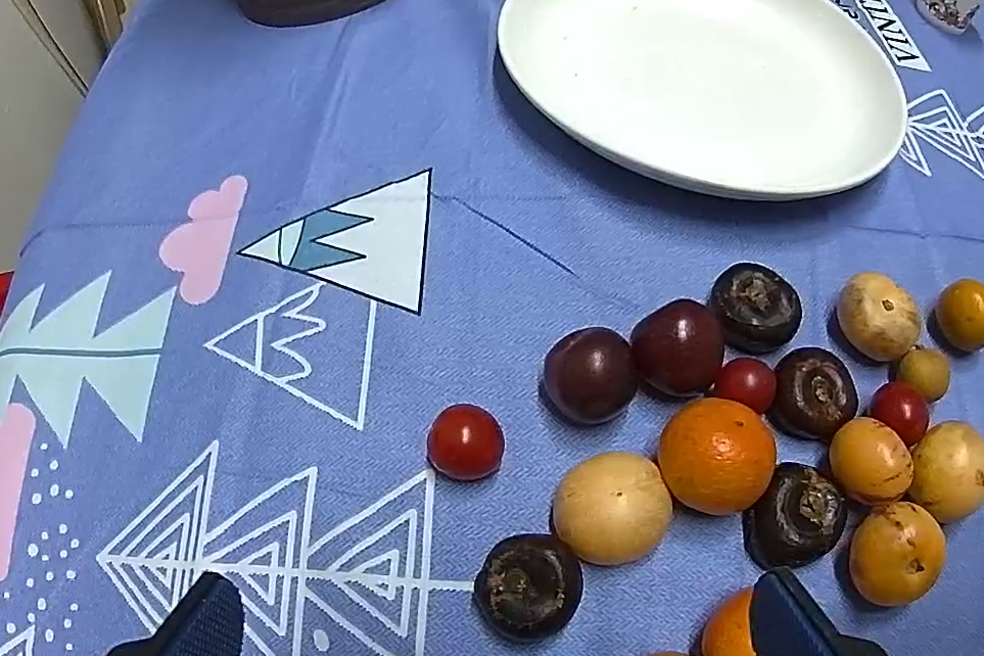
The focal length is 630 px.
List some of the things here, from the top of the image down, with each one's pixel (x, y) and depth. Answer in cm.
1. pale yellow fruit: [881, 320]; 25.3 cm
2. red cherry tomato: [748, 381]; 25.0 cm
3. brown water chestnut: [816, 393]; 25.0 cm
4. red cherry tomato: [898, 405]; 23.9 cm
5. red cherry tomato: [465, 442]; 24.5 cm
6. orange fruit: [716, 456]; 22.1 cm
7. pale yellow fruit: [612, 508]; 22.6 cm
8. brown water chestnut: [528, 588]; 22.6 cm

